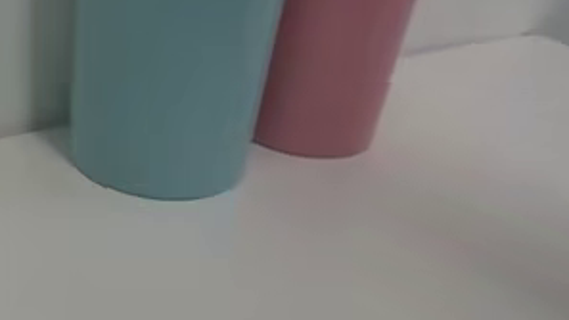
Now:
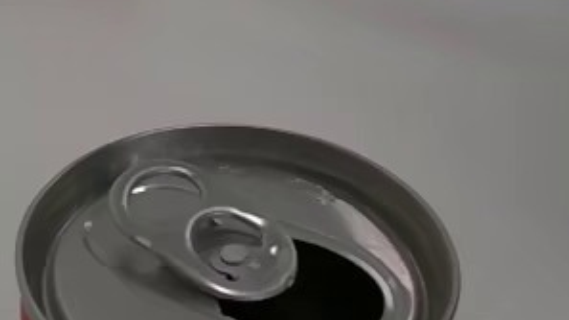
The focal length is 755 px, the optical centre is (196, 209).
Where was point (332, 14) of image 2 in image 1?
[531, 303]
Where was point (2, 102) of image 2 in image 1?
out of view
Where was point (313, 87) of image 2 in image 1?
out of view
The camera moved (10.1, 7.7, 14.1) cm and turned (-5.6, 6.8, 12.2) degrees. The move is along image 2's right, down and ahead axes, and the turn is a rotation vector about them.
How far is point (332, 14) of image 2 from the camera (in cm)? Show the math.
In image 1: (531, 303)
Lens distortion: small
Corrected for the turn = (531, 303) rotated by (5.6, -6.8, -12.2) degrees = (432, 167)
Parallax in y = 167 - 14 = 153 px
Pixels from centre = 167 - 209 = -42 px
Depth = (focal length * move down - pixels from centre * move ahead) / parallax = (755 * 7.7 - (-42) * 14.1) / 153 = (5813.5 - (-592.2)) / 153 = 6405.7 / 153 = 41.9 cm
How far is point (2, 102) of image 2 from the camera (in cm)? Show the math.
In image 1: out of view, so can't triangulate
Depth by eye ≈ 32.6 cm
